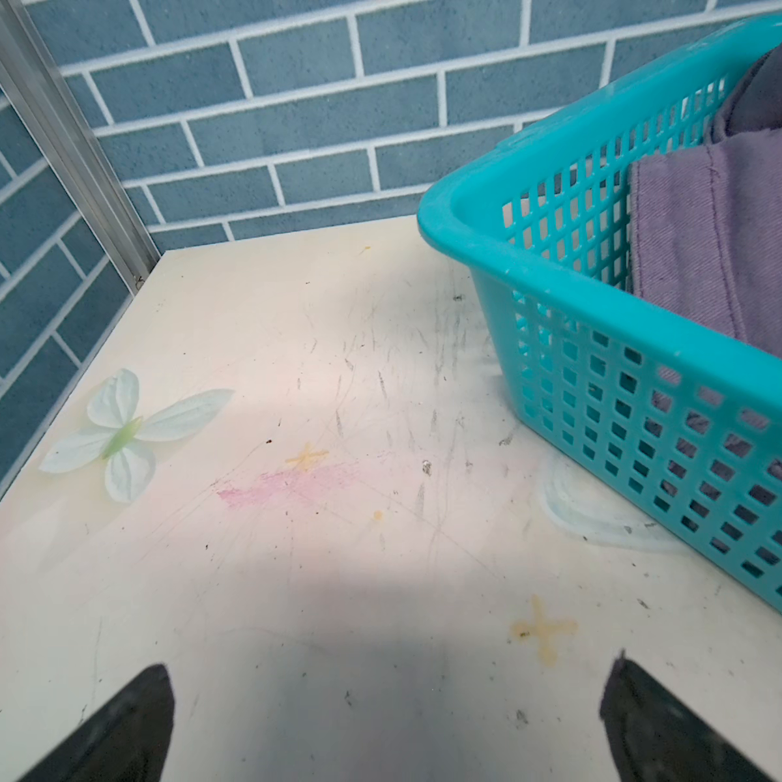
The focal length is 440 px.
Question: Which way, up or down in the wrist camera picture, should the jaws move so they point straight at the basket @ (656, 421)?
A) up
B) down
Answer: A

